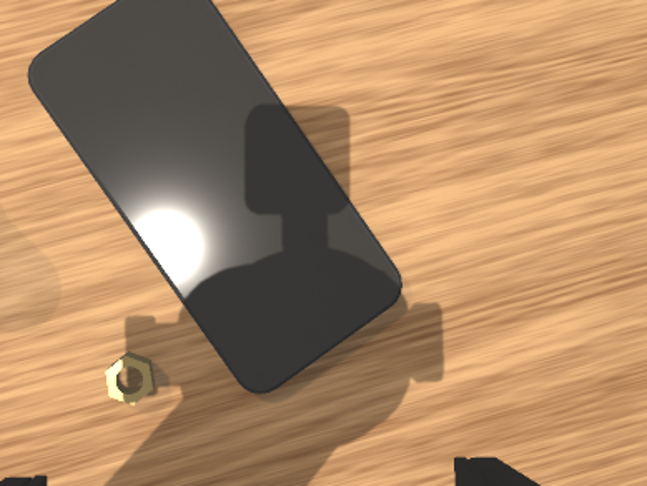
(1) Give me the range from the camera to the point at x=599, y=90. Give it in centimetres.
Solution: approximately 27.8 cm
(2) From the camera, how far is the nut at x=125, y=391? Give it in centimetres.
Solution: approximately 24.9 cm
(3) Give the depth of the phone at x=215, y=180 relative to the camera. Give it in centimetres.
Solution: approximately 24.9 cm
